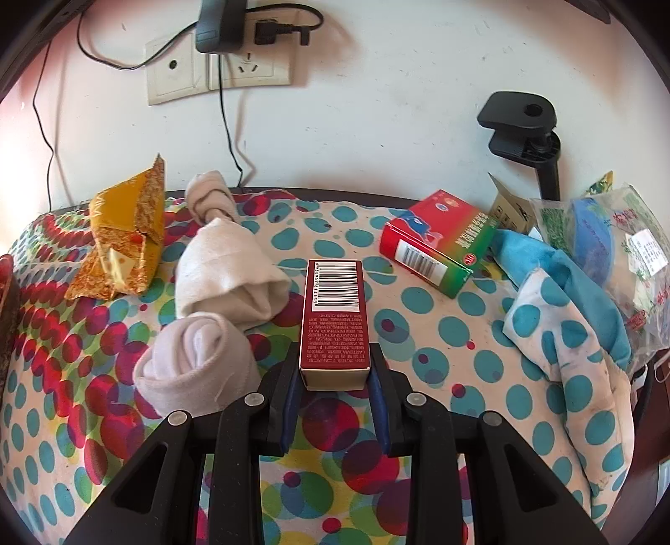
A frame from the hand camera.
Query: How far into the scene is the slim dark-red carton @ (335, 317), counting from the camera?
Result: Approx. 0.112 metres.
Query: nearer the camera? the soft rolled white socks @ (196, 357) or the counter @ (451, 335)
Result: The soft rolled white socks.
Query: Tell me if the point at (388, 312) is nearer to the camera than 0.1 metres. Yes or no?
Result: No.
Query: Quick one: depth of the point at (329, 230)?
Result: Approx. 0.219 metres.
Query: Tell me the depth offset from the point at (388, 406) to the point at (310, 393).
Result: Approx. 0.051 metres.
